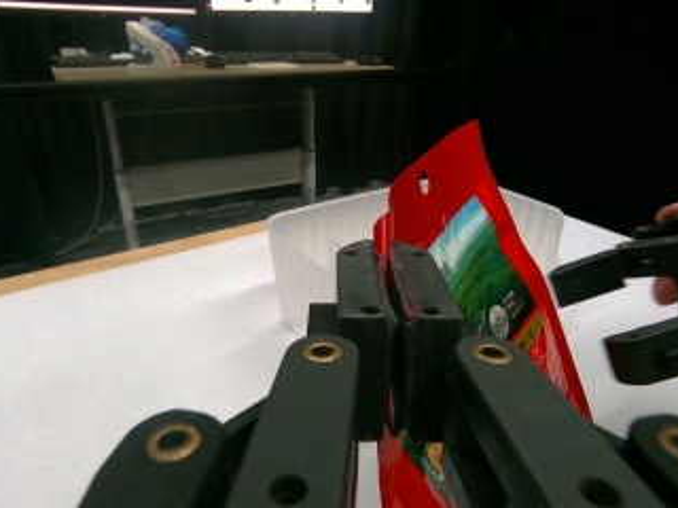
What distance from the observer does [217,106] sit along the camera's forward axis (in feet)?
5.515

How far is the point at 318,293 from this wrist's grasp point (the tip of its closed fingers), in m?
0.198

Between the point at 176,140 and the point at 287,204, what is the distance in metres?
0.569

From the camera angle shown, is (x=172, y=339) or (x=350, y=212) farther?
(x=350, y=212)

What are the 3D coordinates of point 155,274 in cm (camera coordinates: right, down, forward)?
(-18.5, 2.0, 45.9)

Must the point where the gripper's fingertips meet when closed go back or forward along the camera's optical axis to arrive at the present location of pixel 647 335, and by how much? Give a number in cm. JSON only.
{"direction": "forward", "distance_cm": 7.9}

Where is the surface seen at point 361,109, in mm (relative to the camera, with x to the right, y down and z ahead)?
(106, -696, 2197)

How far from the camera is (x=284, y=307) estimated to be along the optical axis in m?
0.376

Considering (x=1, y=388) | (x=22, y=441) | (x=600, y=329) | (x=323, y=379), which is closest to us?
(x=323, y=379)

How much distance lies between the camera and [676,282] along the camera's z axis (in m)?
0.245

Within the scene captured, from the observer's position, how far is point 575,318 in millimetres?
414

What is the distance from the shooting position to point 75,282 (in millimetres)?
437

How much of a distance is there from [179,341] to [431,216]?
28.5cm

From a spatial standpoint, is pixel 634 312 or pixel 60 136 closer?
pixel 634 312

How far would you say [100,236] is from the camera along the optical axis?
170.3cm

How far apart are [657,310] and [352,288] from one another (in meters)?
0.454

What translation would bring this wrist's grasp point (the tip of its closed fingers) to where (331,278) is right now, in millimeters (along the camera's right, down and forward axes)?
(-14, 9, 172)

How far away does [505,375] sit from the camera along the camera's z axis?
0.214 ft

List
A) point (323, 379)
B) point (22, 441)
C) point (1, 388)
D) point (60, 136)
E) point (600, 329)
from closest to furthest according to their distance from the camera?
point (323, 379), point (22, 441), point (1, 388), point (600, 329), point (60, 136)

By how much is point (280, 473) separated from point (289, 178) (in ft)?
6.390

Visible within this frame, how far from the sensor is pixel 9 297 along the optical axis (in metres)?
0.412

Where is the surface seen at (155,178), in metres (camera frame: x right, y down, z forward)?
(-0.663, -0.272, 1.647)

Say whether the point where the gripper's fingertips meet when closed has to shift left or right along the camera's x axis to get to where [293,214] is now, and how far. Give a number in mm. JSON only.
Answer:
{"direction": "left", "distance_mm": 47}

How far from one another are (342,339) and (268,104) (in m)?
1.820

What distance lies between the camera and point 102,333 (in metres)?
0.373

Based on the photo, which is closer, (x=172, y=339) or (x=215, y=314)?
(x=172, y=339)

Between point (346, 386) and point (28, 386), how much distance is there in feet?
1.129
